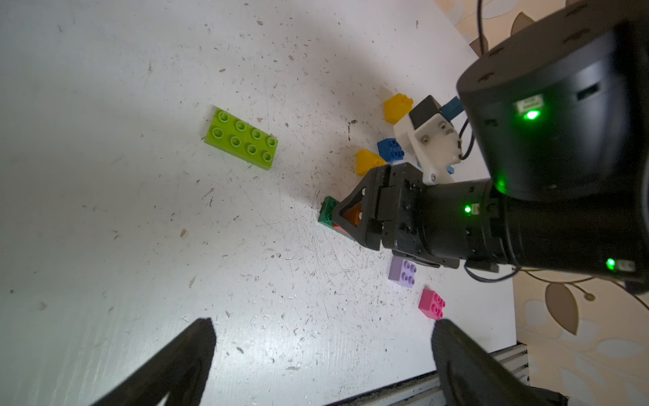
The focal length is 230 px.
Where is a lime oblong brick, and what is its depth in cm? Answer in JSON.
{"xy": [233, 136], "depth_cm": 21.2}
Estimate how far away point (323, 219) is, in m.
0.26
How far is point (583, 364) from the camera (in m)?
0.52
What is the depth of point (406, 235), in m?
0.17
